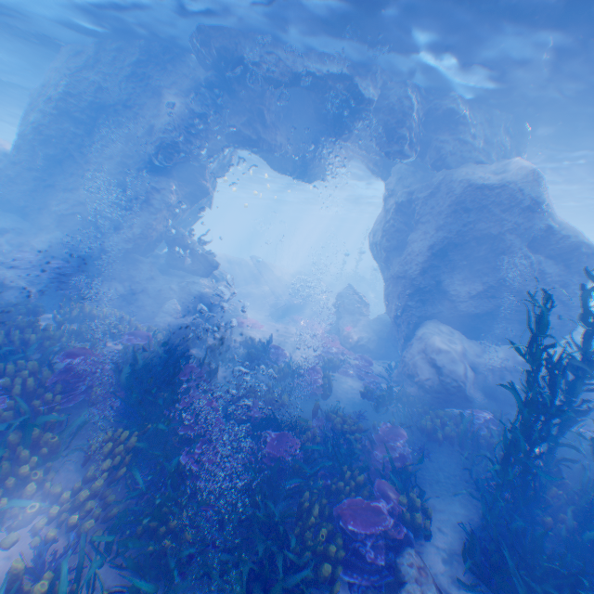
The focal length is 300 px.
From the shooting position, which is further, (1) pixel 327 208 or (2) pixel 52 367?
(1) pixel 327 208

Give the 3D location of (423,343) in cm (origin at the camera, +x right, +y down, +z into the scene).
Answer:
(507, 187, 1188)

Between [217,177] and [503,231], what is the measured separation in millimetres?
15009

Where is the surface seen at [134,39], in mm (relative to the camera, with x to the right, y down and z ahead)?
(-6663, -10535, 12148)

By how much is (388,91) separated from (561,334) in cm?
1191

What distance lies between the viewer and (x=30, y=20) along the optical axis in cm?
1205

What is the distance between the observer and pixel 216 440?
21.6 ft

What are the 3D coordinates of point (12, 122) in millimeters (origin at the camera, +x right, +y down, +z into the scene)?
(-27866, -17047, 29094)

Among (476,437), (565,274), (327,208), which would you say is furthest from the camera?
(327,208)

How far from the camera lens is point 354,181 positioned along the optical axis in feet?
98.9

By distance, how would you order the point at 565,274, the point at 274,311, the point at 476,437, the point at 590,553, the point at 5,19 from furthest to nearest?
the point at 274,311 → the point at 5,19 → the point at 565,274 → the point at 476,437 → the point at 590,553

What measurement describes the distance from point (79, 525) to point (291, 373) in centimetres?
840

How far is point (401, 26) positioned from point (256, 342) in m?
13.7

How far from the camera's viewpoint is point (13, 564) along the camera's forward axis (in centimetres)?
382

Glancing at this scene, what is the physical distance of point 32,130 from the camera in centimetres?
1361

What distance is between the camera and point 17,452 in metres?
4.85

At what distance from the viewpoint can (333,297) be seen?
3134 cm

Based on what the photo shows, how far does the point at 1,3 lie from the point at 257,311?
67.7 feet

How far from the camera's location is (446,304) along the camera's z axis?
13.1 meters

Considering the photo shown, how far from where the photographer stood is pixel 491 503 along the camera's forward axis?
6.55 m

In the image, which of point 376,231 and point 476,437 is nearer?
point 476,437

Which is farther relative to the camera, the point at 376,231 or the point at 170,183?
the point at 376,231

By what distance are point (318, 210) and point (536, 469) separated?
56122 mm
